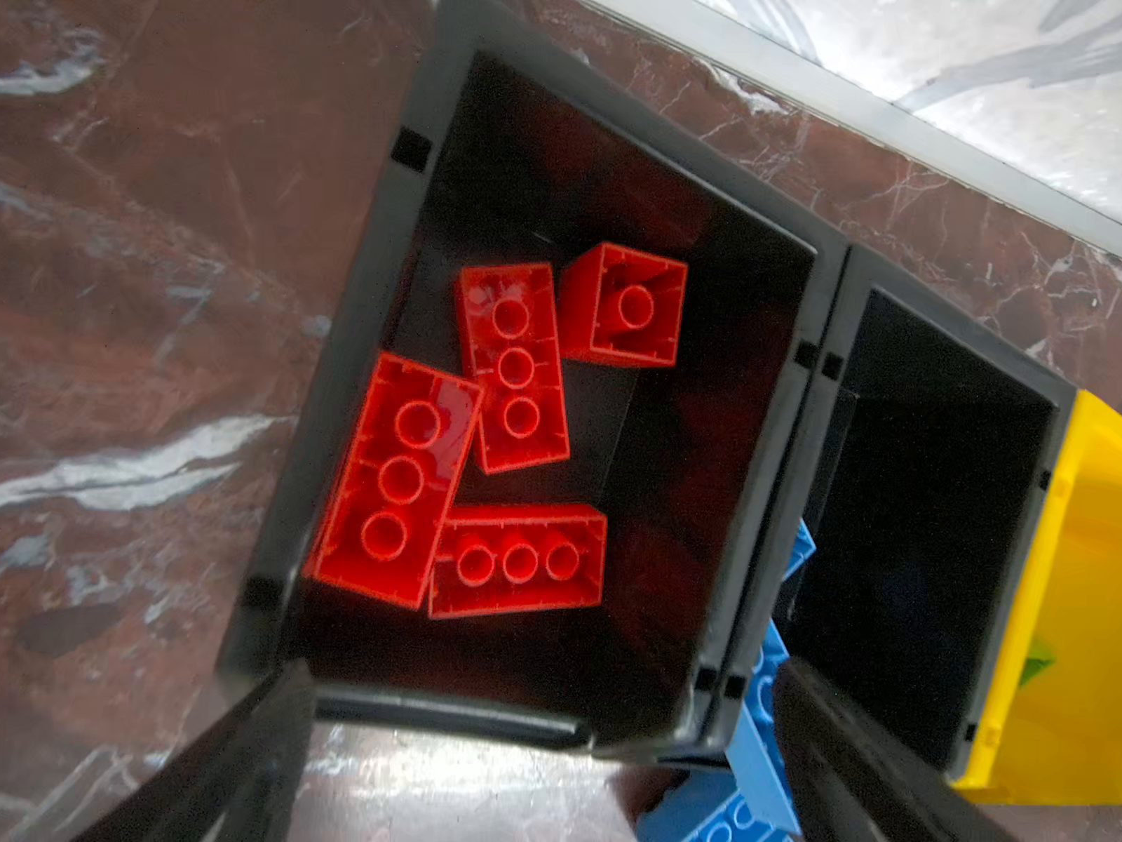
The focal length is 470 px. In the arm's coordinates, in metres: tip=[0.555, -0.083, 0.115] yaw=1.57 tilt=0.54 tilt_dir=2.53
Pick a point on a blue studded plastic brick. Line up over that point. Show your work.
Blue studded plastic brick: pixel (703, 811)
Spot straight below the gripper: (475, 566)
Offset right in the picture ~ 0.102 m
Offset up in the picture ~ -0.117 m
Picture right, in the arm's axes = (cos(yaw), sin(yaw)) = (cos(1.57), sin(1.57)) = (0.001, 1.000)
Picture up, in the arm's axes = (-sin(yaw), cos(yaw)) = (-1.000, 0.001)
Move = offset right * picture right + offset up * picture up = 0.102 * (0.001, 1.000) + (-0.117) * (-1.000, 0.001) = (0.117, 0.102) m
Target = tip + move = (0.555, -0.083) + (0.117, 0.102) = (0.672, 0.019) m
Distance to move = sqrt(0.117**2 + 0.102**2) = 0.155 m
Lined up already (within 0.02 m)? 0.155 >= 0.02, so no
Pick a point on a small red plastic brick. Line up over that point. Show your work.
Small red plastic brick: pixel (413, 433)
Spot straight below the gripper: (475, 566)
Offset right in the picture ~ -0.021 m
Offset up in the picture ~ 0.045 m
Picture right, in the arm's axes = (cos(yaw), sin(yaw)) = (cos(1.57), sin(1.57)) = (0.001, 1.000)
Picture up, in the arm's axes = (-sin(yaw), cos(yaw)) = (-1.000, 0.001)
Move = offset right * picture right + offset up * picture up = -0.021 * (0.001, 1.000) + 0.045 * (-1.000, 0.001) = (-0.045, -0.021) m
Target = tip + move = (0.555, -0.083) + (-0.045, -0.021) = (0.510, -0.104) m
Distance to move = sqrt((-0.045)**2 + (-0.021)**2) = 0.050 m
Lined up already (within 0.02 m)? 0.050 >= 0.02, so no
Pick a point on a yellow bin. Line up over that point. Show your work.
Yellow bin: pixel (1067, 752)
Spot straight below the gripper: (475, 566)
Offset right in the picture ~ 0.275 m
Offset up in the picture ~ -0.104 m
Picture right, in the arm's axes = (cos(yaw), sin(yaw)) = (cos(1.57), sin(1.57)) = (0.001, 1.000)
Picture up, in the arm's axes = (-sin(yaw), cos(yaw)) = (-1.000, 0.001)
Move = offset right * picture right + offset up * picture up = 0.275 * (0.001, 1.000) + (-0.104) * (-1.000, 0.001) = (0.104, 0.275) m
Target = tip + move = (0.555, -0.083) + (0.104, 0.275) = (0.659, 0.192) m
Distance to move = sqrt(0.104**2 + 0.275**2) = 0.294 m
Lined up already (within 0.02 m)? 0.294 >= 0.02, so no
